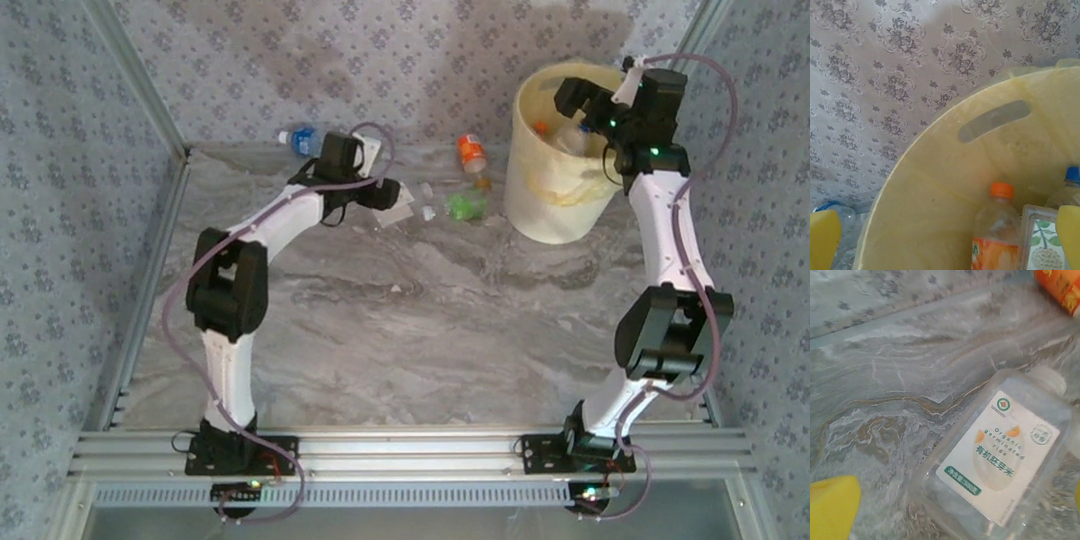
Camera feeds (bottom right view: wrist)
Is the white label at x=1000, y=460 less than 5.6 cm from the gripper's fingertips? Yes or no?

No.

